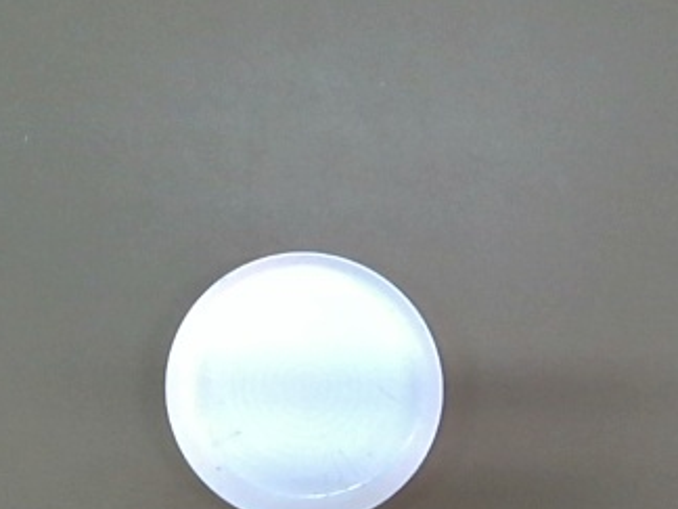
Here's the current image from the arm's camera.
Query: Quick sanity check: the point at 522,350 more than 1000 millimetres out from the camera?
A. No
B. Yes
Result: A
Query: How far off is the pink plate at 304,390 from the point at 522,350?
A. 73 millimetres
B. 649 millimetres
C. 151 millimetres
D. 313 millimetres
Result: C
Query: Tell me the distance from the viewpoint to the pink plate at 304,390.
A. 1036 millimetres
B. 292 millimetres
C. 550 millimetres
Result: C
Query: Tell me the distance from the viewpoint to the point at 143,13.
A. 158 millimetres
B. 553 millimetres
C. 295 millimetres
D. 1037 millimetres
Result: B
Query: i need the depth for the point at 409,174
A. 546 millimetres
B. 279 millimetres
C. 143 millimetres
D. 1067 millimetres
Result: A
Query: Find the depth of the point at 91,137.
A. 557 millimetres
B. 283 millimetres
C. 1096 millimetres
Result: A
Query: How far away from the viewer does the point at 649,223 sit?
A. 261 millimetres
B. 538 millimetres
Result: B
